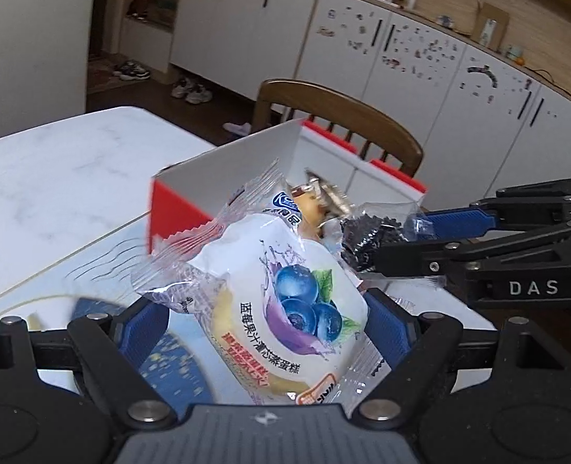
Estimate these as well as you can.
<question>By what amount is the blue patterned mat at <174, 365> deeper than the blueberry cake packet at <285, 302>? Use meters.</question>
<answer>0.20 meters.</answer>
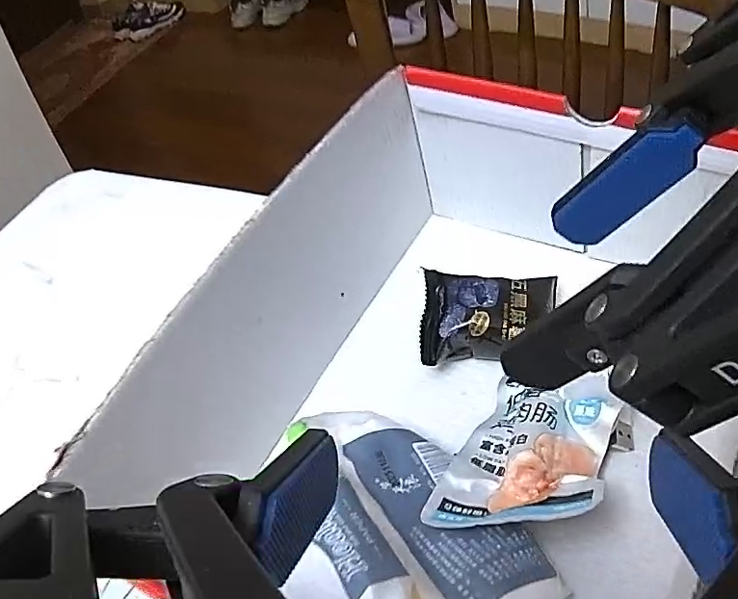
<question>By what amount is the dark snack pack at <488, 305> deeper than pixel <644, 179>? Use meters.</question>
<answer>0.16 meters.</answer>
